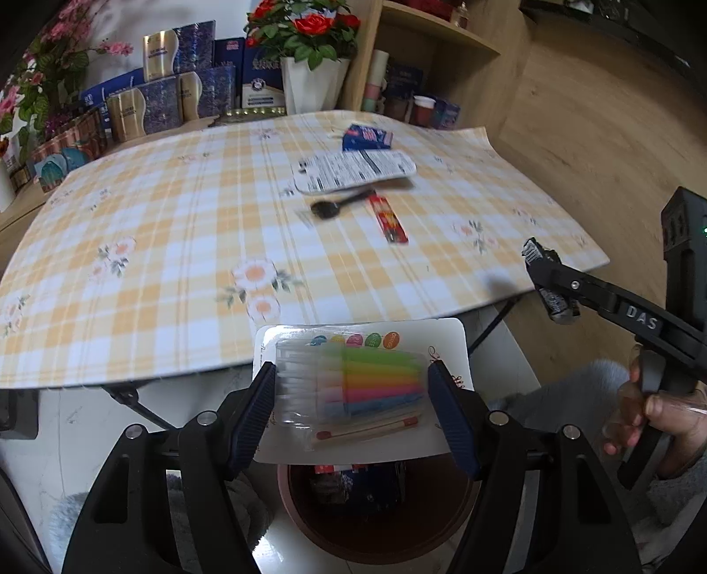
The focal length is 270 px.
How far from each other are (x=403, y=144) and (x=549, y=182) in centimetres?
49.9

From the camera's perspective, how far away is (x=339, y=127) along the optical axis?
52.8 centimetres

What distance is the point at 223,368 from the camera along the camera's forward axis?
0.572 feet

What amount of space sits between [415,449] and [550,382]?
920mm

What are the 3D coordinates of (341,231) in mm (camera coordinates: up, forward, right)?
(66, 286, -11)

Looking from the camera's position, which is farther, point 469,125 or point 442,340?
point 469,125

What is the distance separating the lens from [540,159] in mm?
617

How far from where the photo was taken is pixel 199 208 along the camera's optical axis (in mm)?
278

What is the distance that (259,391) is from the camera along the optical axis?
92 mm

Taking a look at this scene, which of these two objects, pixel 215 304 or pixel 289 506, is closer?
pixel 215 304

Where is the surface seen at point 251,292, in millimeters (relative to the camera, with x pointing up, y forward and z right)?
(1, 217, -84)

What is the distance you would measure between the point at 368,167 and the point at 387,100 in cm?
51.7

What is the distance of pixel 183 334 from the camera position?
0.181 metres

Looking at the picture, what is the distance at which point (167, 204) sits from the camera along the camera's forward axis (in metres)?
0.277

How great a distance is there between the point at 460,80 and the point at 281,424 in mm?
1061

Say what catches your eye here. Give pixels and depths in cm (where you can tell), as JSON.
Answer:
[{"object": "red wrapper", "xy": [389, 219], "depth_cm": 30.6}, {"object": "brown bin", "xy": [309, 519]}, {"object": "table", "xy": [155, 247], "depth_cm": 22.9}, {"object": "blue box", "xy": [367, 137], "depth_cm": 40.0}, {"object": "black fork", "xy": [336, 206], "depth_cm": 30.6}, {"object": "candle pack", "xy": [359, 389], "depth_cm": 11.6}]

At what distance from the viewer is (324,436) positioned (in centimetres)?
10.9

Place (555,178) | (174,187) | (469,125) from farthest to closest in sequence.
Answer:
(469,125) > (555,178) > (174,187)
